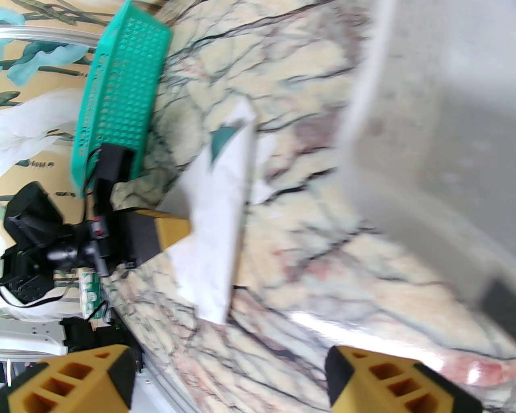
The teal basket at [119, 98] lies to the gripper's left.
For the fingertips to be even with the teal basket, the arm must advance 343 mm.
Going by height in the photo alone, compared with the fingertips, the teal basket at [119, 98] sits higher.
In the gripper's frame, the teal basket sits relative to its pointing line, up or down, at 69 mm up.
